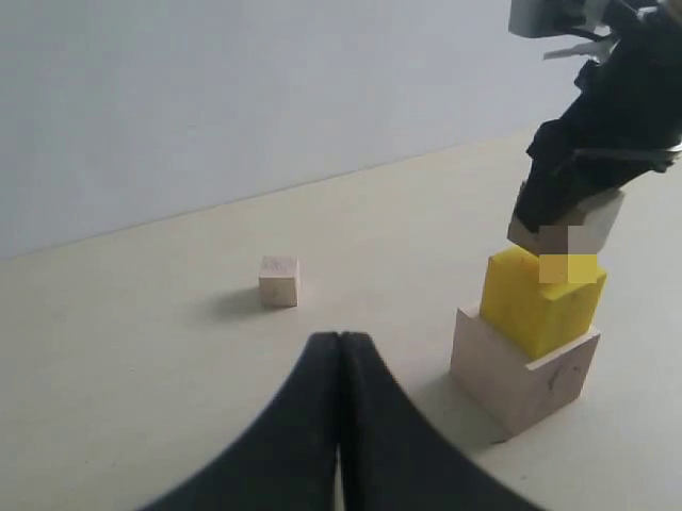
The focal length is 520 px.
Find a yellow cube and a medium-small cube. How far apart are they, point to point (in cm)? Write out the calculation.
Yellow cube: at (540, 316), depth ≈ 37.5 cm
Medium-small cube: at (280, 270), depth ≈ 56.0 cm
Gap in the image plane ≈ 20.7 cm
Depth gap = 56.0 − 37.5 = 18.5 cm
Straight-line distance = √(gap in the image plane² + depth gap²) = √(20.7² + 18.5²) = 27.8 cm
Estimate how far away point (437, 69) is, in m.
0.803
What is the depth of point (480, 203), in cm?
74.1
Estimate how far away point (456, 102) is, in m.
0.852
